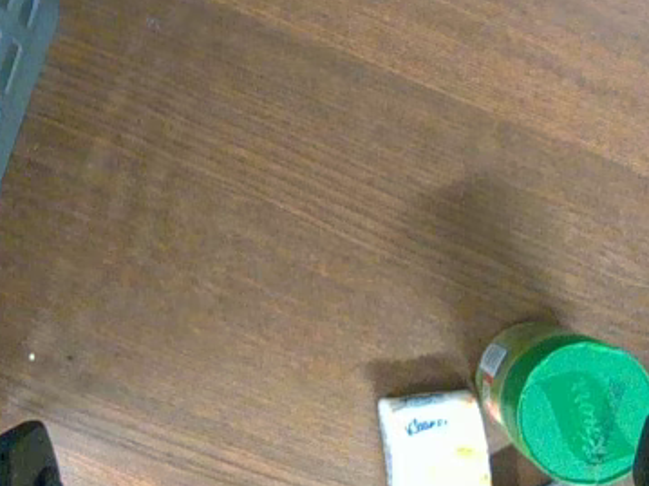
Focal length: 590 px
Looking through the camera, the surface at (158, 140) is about 35.6 cm away.
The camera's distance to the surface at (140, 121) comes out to 35.6 cm.
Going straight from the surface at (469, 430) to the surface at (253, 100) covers 22.9 cm.
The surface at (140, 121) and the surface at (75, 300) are 11.3 cm apart.
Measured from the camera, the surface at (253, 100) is 35.5 cm away.
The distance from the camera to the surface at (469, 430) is 32.4 cm.
